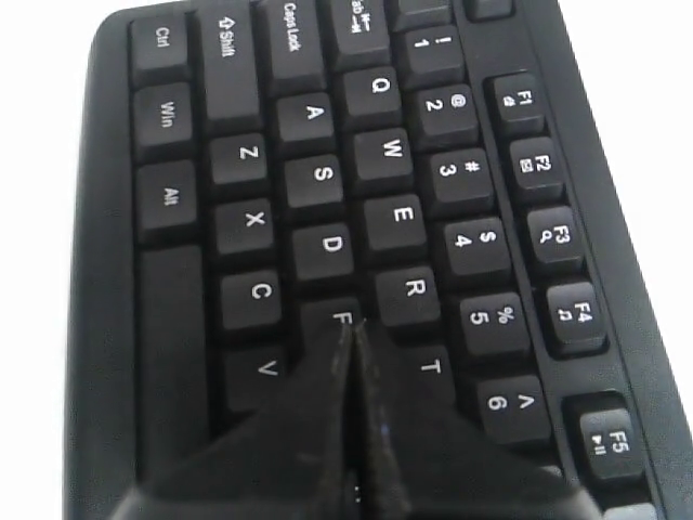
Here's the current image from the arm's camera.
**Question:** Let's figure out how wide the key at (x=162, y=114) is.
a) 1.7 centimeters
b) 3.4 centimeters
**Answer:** a)

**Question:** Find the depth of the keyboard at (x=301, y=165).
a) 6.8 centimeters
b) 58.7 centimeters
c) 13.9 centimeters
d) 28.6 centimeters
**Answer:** c)

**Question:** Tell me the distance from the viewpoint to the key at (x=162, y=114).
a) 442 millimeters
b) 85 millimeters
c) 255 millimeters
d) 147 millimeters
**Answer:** d)

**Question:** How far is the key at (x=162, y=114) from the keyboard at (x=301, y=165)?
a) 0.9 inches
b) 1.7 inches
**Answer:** b)

